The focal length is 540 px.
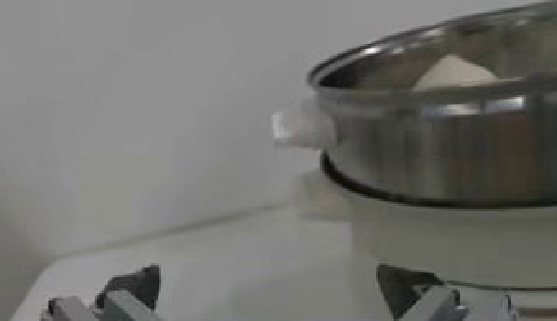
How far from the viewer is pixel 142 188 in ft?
2.454

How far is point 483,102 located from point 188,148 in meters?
0.499

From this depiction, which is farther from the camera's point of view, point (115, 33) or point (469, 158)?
point (115, 33)

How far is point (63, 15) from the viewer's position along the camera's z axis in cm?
67.3

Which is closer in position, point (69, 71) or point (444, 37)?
point (444, 37)

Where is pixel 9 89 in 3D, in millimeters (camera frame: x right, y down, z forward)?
(-360, -94, 693)

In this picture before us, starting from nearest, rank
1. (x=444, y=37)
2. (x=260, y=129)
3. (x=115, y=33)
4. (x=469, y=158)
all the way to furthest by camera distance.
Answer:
(x=469, y=158) → (x=444, y=37) → (x=115, y=33) → (x=260, y=129)

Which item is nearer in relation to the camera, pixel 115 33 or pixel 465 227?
pixel 465 227

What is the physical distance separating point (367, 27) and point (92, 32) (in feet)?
1.176

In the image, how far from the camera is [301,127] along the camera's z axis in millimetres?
397

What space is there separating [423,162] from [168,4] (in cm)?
46.4

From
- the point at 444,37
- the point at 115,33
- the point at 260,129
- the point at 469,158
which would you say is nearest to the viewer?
the point at 469,158

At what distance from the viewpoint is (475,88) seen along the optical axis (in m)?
0.299

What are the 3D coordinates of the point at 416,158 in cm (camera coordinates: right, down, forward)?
(8.3, -0.1, 33.3)

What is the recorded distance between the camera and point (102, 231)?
0.761m

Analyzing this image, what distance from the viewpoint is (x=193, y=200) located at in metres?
0.759

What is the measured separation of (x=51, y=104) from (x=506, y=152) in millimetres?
592

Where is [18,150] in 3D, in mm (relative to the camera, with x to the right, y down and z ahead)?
(-357, -13, 717)

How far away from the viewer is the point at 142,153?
73.4cm

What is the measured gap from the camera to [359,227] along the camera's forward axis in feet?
1.338

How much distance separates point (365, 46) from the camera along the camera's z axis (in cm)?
51.0

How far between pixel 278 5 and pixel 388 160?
1.324ft

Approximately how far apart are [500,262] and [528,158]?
68 mm
